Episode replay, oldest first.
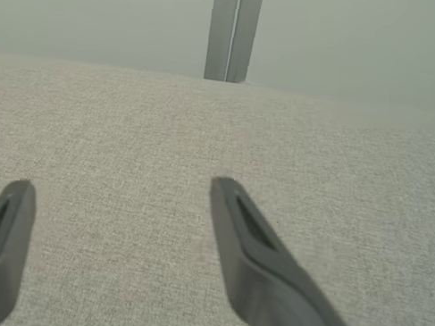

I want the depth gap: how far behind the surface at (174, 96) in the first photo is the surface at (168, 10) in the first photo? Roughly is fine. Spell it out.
Twenty-nine centimetres.
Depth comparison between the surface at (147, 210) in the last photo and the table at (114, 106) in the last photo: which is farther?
The table at (114, 106) in the last photo.
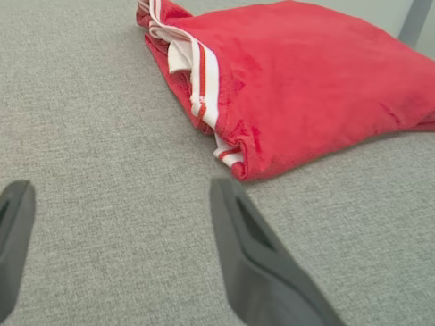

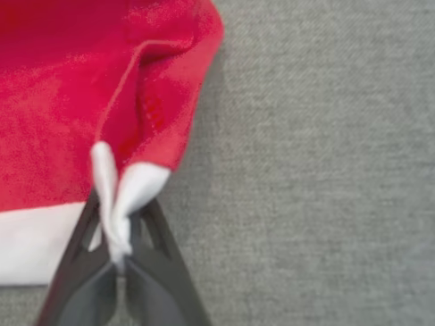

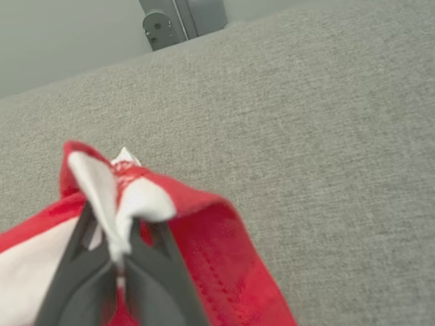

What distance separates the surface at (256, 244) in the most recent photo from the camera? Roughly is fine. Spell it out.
Sixteen centimetres.
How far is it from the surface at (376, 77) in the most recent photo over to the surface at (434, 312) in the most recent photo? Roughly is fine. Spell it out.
Nine centimetres.
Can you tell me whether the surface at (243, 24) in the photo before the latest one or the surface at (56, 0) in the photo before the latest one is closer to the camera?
The surface at (56, 0) in the photo before the latest one.
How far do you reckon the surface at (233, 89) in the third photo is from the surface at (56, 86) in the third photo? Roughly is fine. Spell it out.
Five centimetres.
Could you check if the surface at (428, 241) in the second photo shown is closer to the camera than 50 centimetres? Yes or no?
Yes.
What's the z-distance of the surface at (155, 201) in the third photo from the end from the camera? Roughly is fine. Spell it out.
Twenty-three centimetres.
